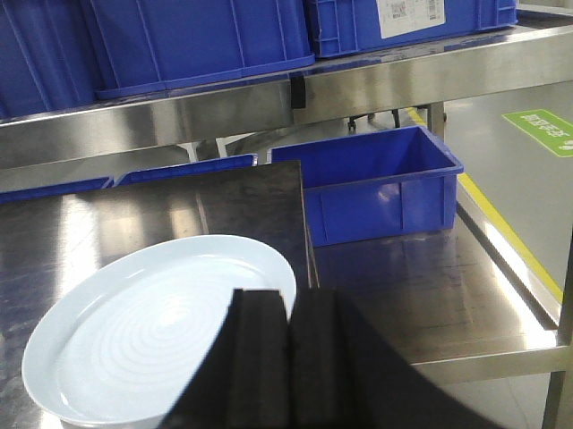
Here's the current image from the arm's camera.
Q1. is the surface at [260, 184] nearer to camera compared to the surface at [527, 391]
(yes/no)
A1. yes

Q2. From the camera, how far is the surface at [412, 269]?
A2. approx. 101.8 cm

Q3. Tell me how far into the scene the surface at [179, 407] sits, measured from the camera.
A3. approx. 7.5 cm

Q4. I need the actual distance from the surface at [119, 206] to the surface at [412, 269], not the on-screen one.
A4. approx. 69.7 cm

